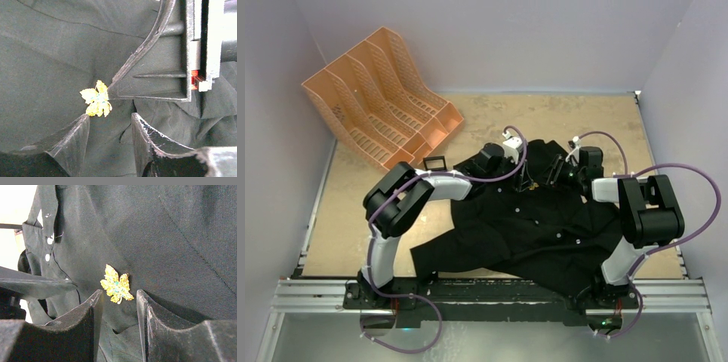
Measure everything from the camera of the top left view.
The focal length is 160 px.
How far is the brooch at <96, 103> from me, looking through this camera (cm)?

about 18.0 cm

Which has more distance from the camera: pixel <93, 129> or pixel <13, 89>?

pixel <93, 129>

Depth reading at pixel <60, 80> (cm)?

about 16.8 cm

